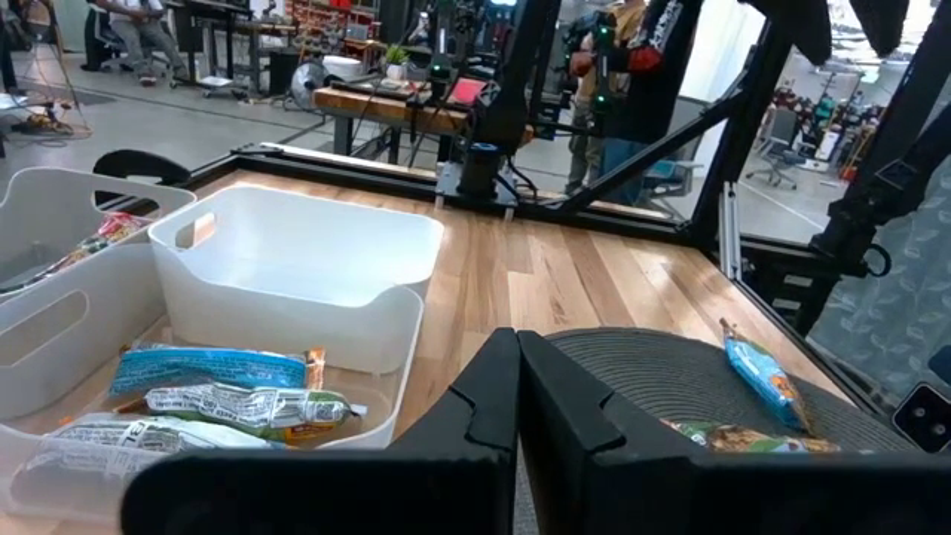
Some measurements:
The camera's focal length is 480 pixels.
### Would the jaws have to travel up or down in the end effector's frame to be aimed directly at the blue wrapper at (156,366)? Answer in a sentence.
To aim directly at the blue wrapper at (156,366), the end effector must shift, in its own frame, down.

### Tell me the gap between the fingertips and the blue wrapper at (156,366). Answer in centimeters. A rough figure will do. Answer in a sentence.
The blue wrapper at (156,366) sits 27 cm from the gripper's fingertips.

